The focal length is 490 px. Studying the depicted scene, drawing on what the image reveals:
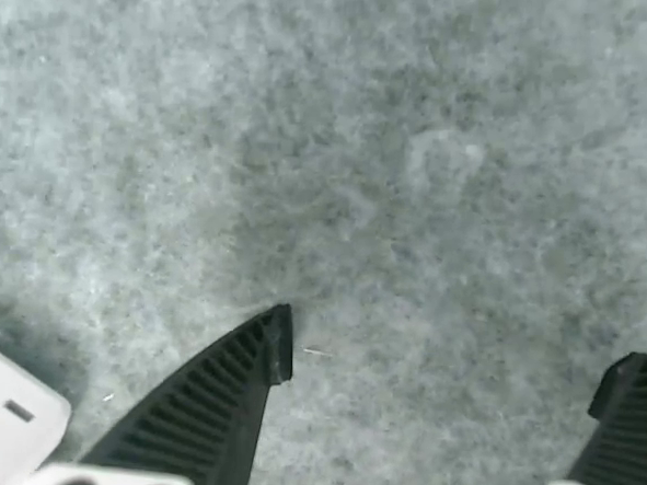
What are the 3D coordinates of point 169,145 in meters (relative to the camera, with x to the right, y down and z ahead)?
(-0.035, -0.022, 0.114)

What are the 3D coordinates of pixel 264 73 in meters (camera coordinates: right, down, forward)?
(-0.013, -0.037, 0.109)

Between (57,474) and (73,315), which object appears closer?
(57,474)

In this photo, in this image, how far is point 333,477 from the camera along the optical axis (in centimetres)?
12.9

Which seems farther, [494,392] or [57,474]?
[494,392]

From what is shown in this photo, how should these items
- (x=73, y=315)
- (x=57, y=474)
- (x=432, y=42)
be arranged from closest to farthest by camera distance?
(x=57, y=474)
(x=432, y=42)
(x=73, y=315)

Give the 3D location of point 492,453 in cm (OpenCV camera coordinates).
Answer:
(4.3, 5.3, 12.4)

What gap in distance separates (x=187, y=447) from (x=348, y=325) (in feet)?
0.16

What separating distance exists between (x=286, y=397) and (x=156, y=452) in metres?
0.05

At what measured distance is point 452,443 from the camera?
0.12 meters

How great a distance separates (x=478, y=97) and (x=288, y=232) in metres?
0.05

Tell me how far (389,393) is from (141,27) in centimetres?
10.2

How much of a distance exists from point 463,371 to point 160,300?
77 mm

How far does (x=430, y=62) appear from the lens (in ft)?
0.35

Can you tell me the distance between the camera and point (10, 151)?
0.387 ft

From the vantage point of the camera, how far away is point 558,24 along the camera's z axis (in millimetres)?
103

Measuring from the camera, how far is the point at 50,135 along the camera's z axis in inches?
4.57

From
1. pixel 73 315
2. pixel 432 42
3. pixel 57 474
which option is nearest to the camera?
pixel 57 474

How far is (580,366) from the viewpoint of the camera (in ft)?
0.39

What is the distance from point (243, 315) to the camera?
0.12 meters

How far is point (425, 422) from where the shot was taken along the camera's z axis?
12.4 cm

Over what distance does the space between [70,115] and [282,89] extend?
49 millimetres

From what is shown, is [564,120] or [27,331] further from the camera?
[27,331]
